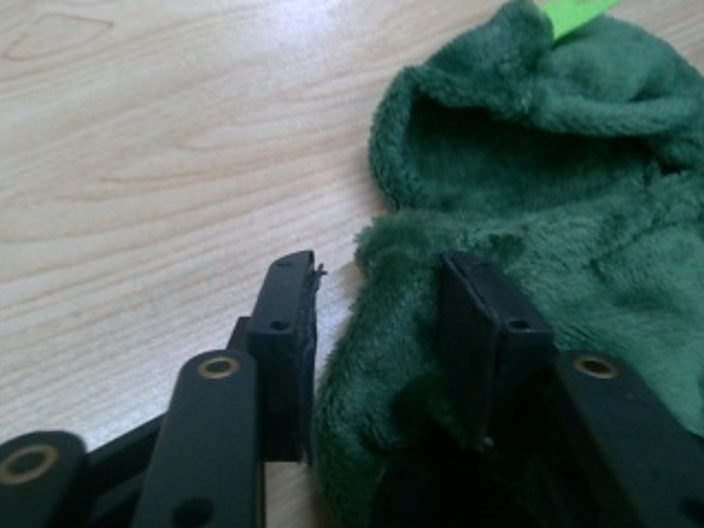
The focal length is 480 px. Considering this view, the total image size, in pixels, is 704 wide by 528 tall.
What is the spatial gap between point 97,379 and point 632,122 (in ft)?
0.462

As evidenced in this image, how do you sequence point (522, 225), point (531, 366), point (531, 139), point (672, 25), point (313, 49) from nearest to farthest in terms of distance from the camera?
point (531, 366) → point (522, 225) → point (531, 139) → point (313, 49) → point (672, 25)

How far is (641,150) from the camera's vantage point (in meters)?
0.130

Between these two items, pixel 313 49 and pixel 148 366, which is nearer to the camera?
pixel 148 366

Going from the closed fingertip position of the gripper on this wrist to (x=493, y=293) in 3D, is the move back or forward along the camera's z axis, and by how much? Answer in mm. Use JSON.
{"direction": "back", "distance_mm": 37}

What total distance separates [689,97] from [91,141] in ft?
0.520

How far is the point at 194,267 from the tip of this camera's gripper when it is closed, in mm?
44

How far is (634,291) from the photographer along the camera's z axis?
107 mm

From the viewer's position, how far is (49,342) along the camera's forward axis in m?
0.104

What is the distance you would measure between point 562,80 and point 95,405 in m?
0.135

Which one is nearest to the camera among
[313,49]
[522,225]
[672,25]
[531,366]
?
[531,366]

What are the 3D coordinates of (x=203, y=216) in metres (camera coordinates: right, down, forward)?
(-0.038, -0.012, 0.122)

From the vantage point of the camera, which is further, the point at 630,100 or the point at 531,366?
the point at 630,100

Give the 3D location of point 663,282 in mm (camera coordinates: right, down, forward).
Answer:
(73, 4, 114)

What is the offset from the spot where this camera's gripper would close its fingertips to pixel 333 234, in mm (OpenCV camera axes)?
(-9, -15, 12)

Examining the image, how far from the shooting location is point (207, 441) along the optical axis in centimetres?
5.4

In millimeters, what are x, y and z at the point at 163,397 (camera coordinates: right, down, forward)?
(-42, 29, 104)

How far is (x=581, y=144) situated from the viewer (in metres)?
0.127

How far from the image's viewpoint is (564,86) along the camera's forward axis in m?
0.122

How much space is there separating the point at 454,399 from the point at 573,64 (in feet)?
0.306

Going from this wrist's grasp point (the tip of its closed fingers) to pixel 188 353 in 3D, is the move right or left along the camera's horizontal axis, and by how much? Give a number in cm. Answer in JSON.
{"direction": "left", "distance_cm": 4.2}

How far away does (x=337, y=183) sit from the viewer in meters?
0.132

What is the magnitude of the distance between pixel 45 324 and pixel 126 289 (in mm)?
19

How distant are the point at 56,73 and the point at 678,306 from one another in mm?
170

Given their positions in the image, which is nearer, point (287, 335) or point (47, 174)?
point (287, 335)

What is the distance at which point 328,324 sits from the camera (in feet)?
0.382

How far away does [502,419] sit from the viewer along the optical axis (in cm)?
7.3
